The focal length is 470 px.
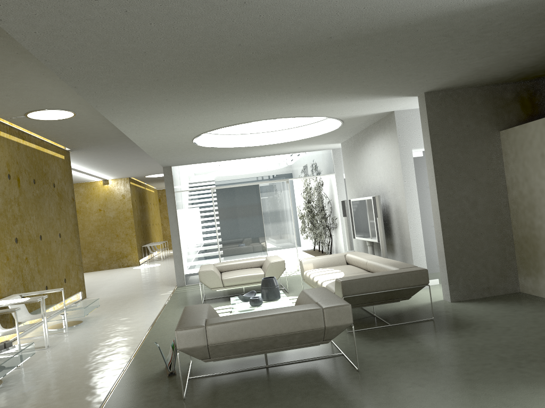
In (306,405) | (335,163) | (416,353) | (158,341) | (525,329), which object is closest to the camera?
(306,405)

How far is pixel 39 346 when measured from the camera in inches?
250

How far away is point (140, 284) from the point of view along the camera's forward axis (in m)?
11.8

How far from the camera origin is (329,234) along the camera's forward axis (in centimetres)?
1199

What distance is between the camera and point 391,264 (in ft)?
19.4

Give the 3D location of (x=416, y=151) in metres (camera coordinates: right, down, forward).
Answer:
(2.21, -0.81, 7.26)

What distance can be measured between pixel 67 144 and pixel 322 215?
5.97 meters

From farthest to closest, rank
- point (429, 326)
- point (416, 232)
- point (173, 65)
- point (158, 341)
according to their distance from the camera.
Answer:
point (416, 232) → point (158, 341) → point (429, 326) → point (173, 65)

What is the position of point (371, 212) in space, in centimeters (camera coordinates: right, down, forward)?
(167, 15, 801)

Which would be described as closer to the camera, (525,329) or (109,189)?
(525,329)

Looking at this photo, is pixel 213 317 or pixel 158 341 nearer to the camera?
pixel 213 317

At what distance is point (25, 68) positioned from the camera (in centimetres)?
514

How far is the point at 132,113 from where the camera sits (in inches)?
208

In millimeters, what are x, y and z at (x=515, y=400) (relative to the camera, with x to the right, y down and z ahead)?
(1595, 1294, 3098)

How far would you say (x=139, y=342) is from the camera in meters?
5.89

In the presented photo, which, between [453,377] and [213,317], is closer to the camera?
[453,377]

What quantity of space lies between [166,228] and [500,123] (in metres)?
21.2

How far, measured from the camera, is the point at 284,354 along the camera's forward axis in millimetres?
4679

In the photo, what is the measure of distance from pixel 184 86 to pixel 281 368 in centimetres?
277

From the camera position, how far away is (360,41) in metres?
3.80

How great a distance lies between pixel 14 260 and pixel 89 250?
34.4ft

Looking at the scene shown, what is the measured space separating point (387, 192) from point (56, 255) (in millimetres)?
6246

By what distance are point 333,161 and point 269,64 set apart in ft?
23.2
